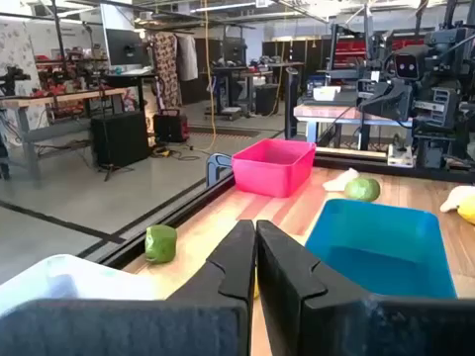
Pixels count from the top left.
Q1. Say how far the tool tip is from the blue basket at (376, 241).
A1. The gap is 0.362 m.

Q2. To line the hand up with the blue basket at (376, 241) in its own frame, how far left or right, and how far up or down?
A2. Shift 0.183 m right and 0.161 m down.

